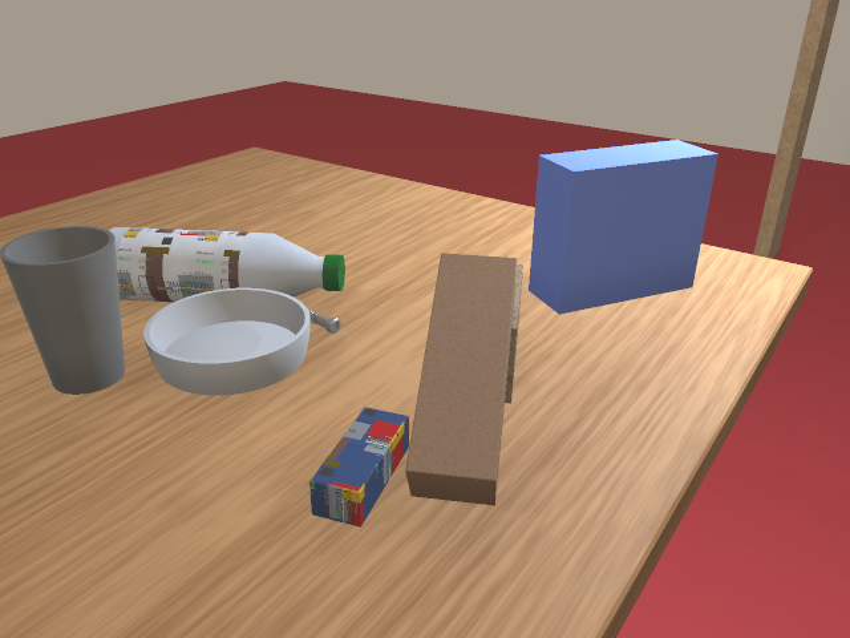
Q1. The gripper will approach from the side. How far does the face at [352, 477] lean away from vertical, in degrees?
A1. 90

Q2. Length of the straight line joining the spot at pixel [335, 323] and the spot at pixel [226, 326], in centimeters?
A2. 9

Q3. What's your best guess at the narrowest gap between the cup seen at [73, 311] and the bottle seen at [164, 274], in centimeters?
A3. 7

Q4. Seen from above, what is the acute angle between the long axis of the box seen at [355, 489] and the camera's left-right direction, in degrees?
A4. 71

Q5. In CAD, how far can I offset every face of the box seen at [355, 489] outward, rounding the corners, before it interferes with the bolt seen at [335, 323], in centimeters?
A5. 14

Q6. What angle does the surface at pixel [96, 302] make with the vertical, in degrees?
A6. 6

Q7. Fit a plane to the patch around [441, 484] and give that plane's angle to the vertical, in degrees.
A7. 29

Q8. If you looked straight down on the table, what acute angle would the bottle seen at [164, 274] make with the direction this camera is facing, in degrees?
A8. 85

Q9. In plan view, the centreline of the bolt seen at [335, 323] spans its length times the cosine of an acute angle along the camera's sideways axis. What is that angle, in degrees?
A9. 36

